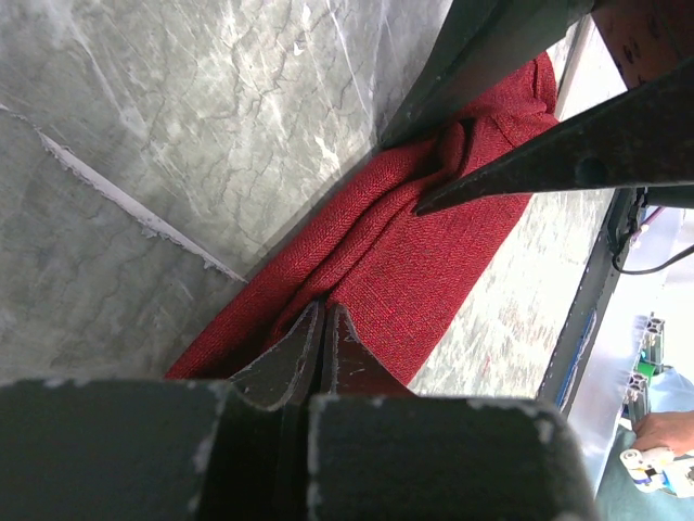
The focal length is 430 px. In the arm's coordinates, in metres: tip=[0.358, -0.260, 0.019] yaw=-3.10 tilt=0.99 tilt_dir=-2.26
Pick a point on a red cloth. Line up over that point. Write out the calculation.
Red cloth: pixel (403, 270)
Going straight down, the gripper lands at: (309, 307)
Gap right in the image ≈ 0.040 m
Gap up in the image ≈ 0.009 m
Image right, in the arm's axes = (cos(yaw), sin(yaw)) = (cos(-3.10), sin(-3.10)) = (-0.999, -0.042)
Image up, in the arm's axes = (-sin(yaw), cos(yaw)) = (0.042, -0.999)
Move = gap right · image right + gap up · image up = 0.040 · (-0.999, -0.042) + 0.009 · (0.042, -0.999) = (-0.040, -0.011) m
Goal = tip + move = (0.358, -0.260) + (-0.040, -0.011) = (0.318, -0.271) m
Length of the move = √((-0.040)² + (-0.011)²) = 0.041 m
Already lined up (within 0.02 m)? 0.041 ≥ 0.02, so no
